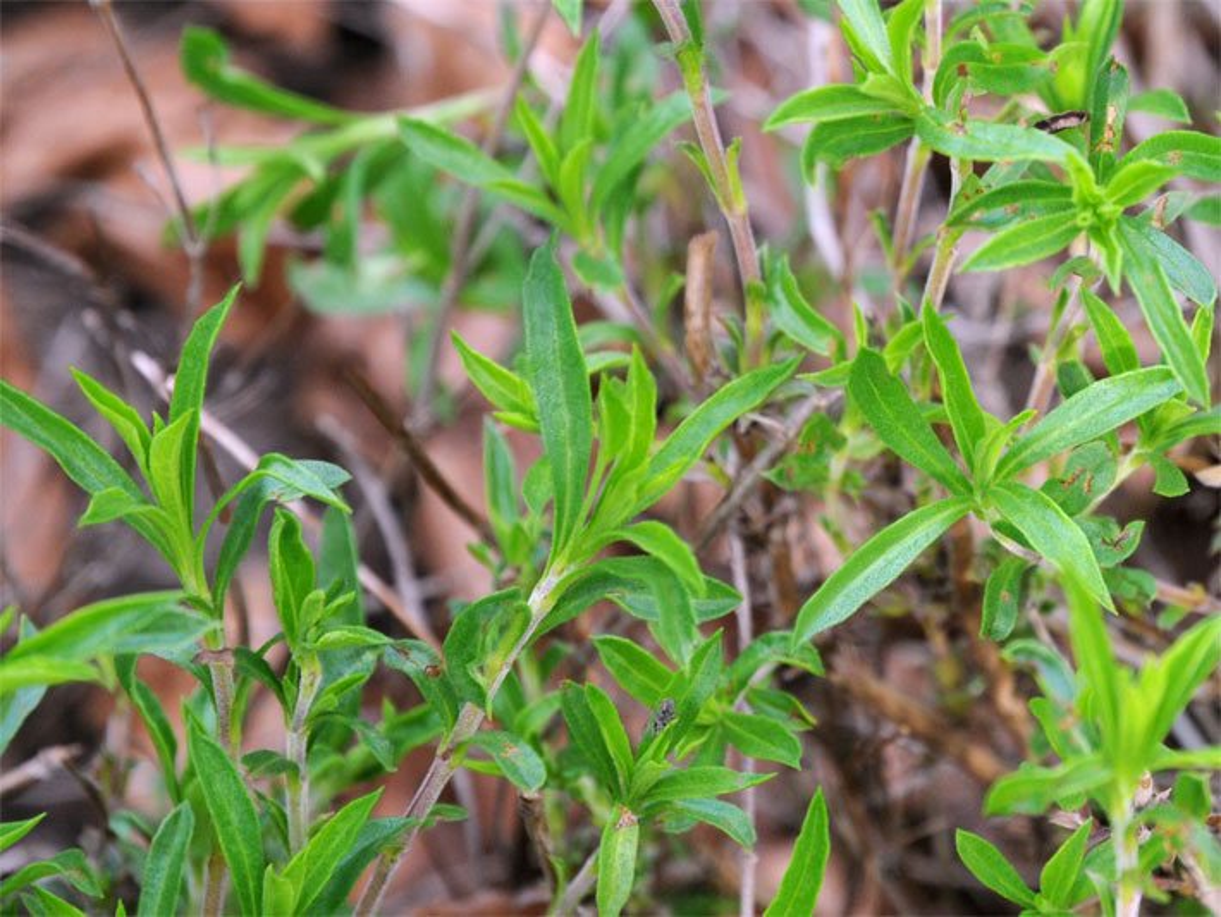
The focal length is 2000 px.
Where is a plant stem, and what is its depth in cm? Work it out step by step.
Location: (446, 754)
Edges: (356, 916), (559, 572)
Span in the image = √((559 - 356)² + (916 - 572)²) = 399 px
True span ≈ 5.5 cm
Depth = focal length · true span / span in the image = 2000 · 5.5 / 399 = 27.6 cm
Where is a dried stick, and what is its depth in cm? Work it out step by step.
Location: (300, 510)
Edges: (134, 351), (437, 647)
Span in the image = √((437 - 134)² + (647 - 351)²) = 424 px
True span ≈ 7.7 cm
Depth = focal length · true span / span in the image = 2000 · 7.7 / 424 = 36.3 cm
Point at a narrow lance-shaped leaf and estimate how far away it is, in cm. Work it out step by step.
Location: (558, 386)
Edges: (544, 248), (564, 547)
Span in the image = √((564 - 544)² + (547 - 248)²) = 300 px
True span ≈ 3.9 cm
Depth = focal length · true span / span in the image = 2000 · 3.9 / 300 = 26.0 cm
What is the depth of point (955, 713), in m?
0.38
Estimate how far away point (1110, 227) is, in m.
0.26
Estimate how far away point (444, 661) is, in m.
0.27
